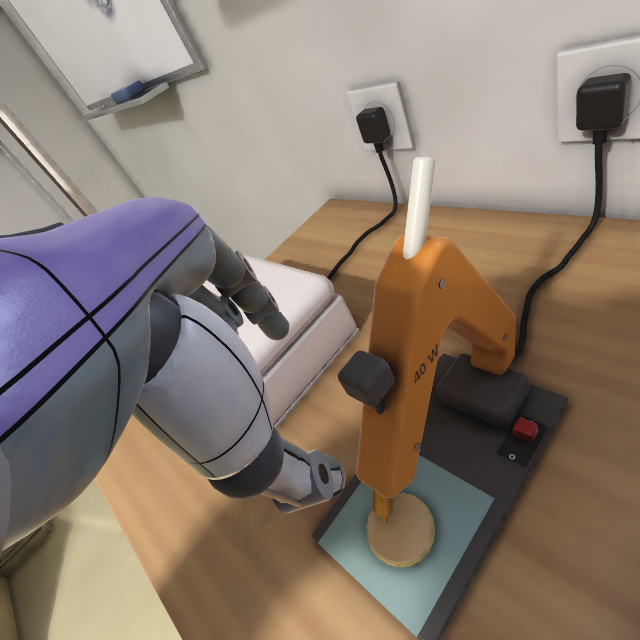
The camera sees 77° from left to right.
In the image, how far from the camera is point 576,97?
0.353 metres

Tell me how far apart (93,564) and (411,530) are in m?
1.518

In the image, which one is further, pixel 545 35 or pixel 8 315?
pixel 545 35

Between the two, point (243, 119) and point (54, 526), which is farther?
point (54, 526)

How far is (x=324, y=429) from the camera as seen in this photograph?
390mm

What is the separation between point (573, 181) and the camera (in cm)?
43.7

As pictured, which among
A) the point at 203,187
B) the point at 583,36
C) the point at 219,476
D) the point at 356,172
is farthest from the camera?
the point at 203,187

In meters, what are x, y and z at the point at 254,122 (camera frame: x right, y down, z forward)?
(-0.118, -0.356, 0.729)

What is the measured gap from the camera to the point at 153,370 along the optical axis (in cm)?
8.4

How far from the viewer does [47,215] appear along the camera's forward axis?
138.5 centimetres

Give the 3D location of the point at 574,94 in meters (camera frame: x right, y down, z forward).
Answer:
(0.234, -0.207, 0.371)

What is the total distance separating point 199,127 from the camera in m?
0.867

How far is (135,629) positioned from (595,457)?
1374 millimetres

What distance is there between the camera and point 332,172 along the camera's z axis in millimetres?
687

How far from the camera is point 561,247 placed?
1.418ft

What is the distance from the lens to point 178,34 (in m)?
0.668

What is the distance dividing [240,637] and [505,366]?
0.282 meters

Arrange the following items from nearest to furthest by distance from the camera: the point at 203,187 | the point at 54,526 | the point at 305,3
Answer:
the point at 305,3 → the point at 203,187 → the point at 54,526

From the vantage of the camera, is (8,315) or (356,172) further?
(356,172)

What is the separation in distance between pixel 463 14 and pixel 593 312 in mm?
310

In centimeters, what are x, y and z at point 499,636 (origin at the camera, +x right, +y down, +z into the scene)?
(10.6, 18.7, 23.9)

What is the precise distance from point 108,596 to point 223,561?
1.269 m

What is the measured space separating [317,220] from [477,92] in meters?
0.320
